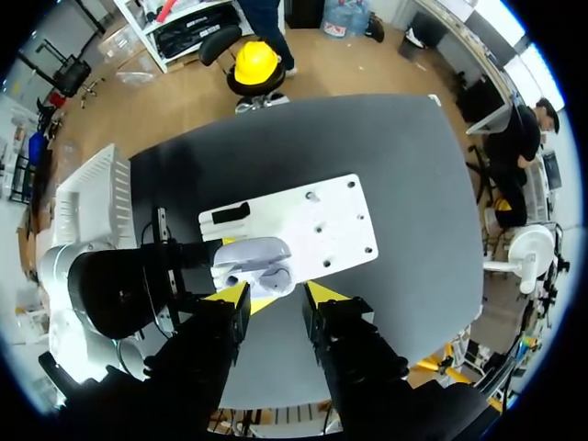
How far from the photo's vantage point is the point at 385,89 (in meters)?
1.18

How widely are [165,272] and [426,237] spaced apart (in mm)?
445

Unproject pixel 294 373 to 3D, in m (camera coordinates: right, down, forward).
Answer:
(0.024, 0.332, 0.303)

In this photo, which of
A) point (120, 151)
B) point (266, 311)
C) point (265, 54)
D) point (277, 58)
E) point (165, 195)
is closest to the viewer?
point (266, 311)

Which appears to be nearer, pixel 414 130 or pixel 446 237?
pixel 446 237

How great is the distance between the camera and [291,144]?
351mm

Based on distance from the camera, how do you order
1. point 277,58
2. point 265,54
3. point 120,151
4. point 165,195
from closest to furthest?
1. point 165,195
2. point 265,54
3. point 277,58
4. point 120,151

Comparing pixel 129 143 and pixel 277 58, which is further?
pixel 129 143

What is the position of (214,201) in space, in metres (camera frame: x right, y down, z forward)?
(-0.126, -0.022, 0.342)

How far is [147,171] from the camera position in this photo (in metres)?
0.35

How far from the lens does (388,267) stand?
0.32 metres

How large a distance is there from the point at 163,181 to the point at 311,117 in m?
0.33

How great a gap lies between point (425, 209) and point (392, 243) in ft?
0.38

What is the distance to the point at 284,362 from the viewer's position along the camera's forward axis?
1.005ft

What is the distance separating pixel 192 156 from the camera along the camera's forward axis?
13.87 inches

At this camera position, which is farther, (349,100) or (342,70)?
(342,70)

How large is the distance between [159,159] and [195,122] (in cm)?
104.6

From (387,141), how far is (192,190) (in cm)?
41.0

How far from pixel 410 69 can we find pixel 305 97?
1289 millimetres

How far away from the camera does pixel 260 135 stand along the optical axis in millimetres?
354

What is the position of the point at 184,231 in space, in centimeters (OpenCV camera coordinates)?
(-18.8, 3.5, 33.7)

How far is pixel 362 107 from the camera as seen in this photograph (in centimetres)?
35.9

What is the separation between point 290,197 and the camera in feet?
1.09
